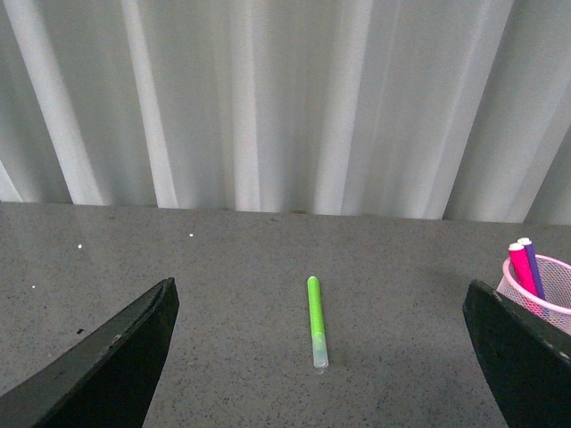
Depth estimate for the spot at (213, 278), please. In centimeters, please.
Roughly 49.7 centimeters.
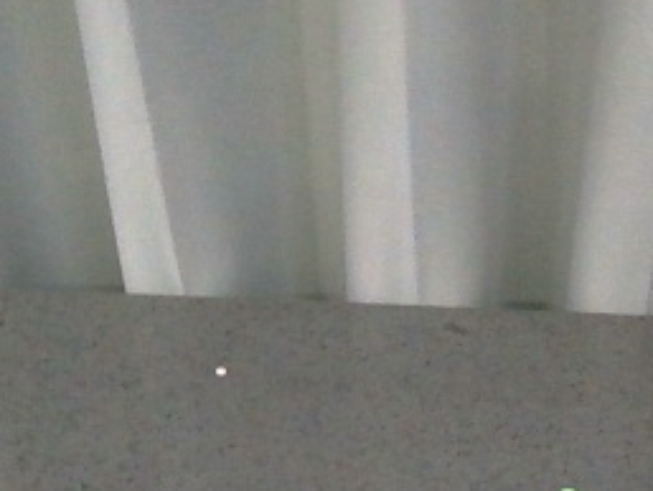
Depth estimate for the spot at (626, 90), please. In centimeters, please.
Roughly 56.2 centimeters.
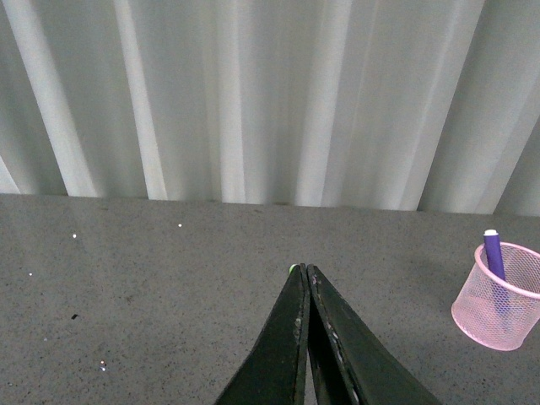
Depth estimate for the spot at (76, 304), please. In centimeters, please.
Roughly 42.5 centimeters.
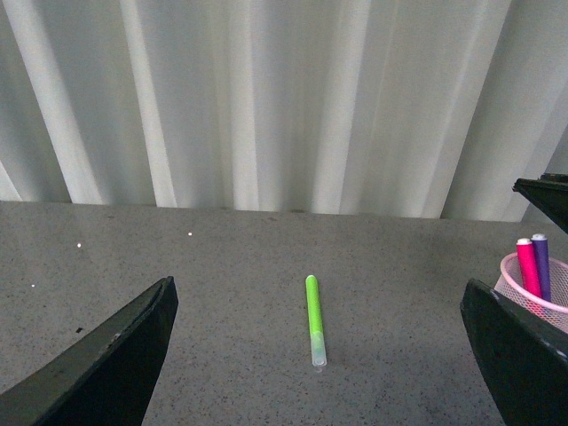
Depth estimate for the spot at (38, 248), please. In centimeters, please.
Roughly 54.0 centimeters.
